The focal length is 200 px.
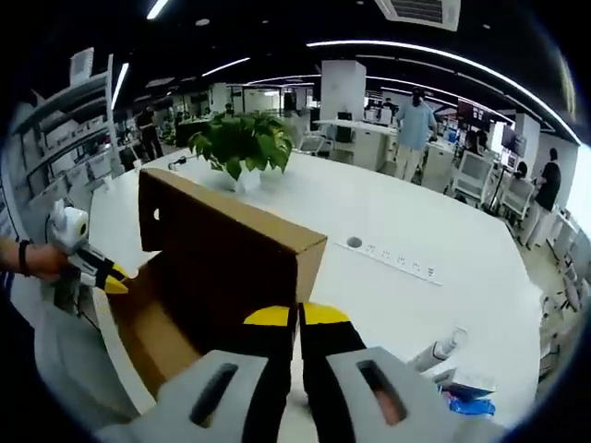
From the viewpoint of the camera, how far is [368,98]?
4.85 meters

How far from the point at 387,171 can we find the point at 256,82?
4880mm

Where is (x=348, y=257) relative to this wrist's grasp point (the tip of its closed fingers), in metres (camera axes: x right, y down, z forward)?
(0.109, 0.033, 0.303)

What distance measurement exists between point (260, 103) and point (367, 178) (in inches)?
230.33

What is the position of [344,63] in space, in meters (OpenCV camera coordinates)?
(1.286, -4.120, 3.830)

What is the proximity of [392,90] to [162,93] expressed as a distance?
7047mm

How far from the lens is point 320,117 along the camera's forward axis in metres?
5.01

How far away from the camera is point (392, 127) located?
416.6 centimetres

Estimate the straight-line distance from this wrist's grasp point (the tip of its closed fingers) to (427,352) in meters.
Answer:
0.22

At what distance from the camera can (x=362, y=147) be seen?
9.309ft

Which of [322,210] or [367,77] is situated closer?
[322,210]

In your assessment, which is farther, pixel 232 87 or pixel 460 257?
pixel 232 87

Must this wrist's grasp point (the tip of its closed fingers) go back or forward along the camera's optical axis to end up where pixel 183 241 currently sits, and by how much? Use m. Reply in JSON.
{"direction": "forward", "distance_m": 0.103}

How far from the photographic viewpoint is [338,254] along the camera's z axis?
43.9 centimetres

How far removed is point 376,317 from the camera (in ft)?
0.98

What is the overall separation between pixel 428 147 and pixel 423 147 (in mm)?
190

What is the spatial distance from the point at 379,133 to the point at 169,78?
592.6cm

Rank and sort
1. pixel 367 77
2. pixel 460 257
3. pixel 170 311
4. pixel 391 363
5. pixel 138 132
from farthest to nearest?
pixel 367 77 → pixel 138 132 → pixel 460 257 → pixel 170 311 → pixel 391 363

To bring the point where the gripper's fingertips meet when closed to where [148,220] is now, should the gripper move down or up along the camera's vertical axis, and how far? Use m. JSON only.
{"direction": "up", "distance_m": 0.053}

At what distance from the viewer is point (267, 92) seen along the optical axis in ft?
16.98

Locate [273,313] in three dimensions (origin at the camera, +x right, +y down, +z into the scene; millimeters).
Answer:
(-12, 49, 92)

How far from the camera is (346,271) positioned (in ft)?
1.29

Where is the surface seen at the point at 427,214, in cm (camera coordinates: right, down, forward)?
(46.7, -1.4, 58.4)

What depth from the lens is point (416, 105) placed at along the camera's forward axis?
176.2 cm

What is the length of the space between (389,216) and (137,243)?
79.6 centimetres

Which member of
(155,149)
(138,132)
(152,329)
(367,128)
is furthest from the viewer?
(155,149)

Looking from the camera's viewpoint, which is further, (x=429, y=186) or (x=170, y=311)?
(x=429, y=186)
